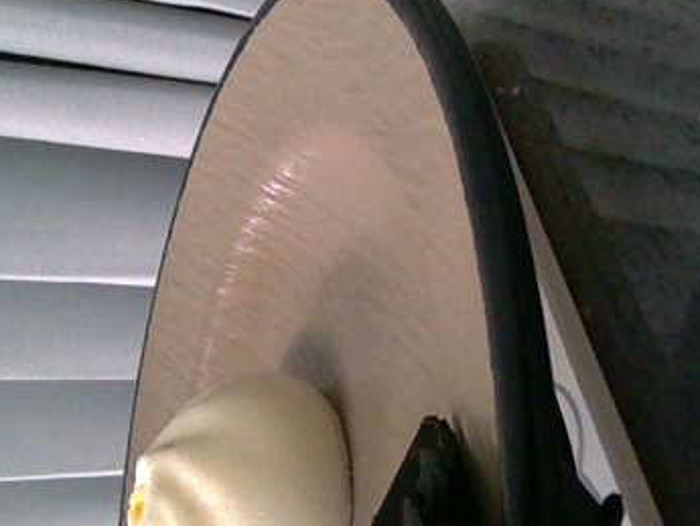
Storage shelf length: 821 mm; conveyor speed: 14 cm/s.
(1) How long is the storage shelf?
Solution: The storage shelf is 821 mm long.
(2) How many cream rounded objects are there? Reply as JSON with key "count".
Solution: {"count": 1}
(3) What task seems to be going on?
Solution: Handling a cream rounded object
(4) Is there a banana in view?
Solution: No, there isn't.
(5) How much distance separates the camera from the surface at [573, 297]? Use a full sentence.
Solution: Looking through the camera, the surface at [573, 297] is about 23.9 centimeters away.
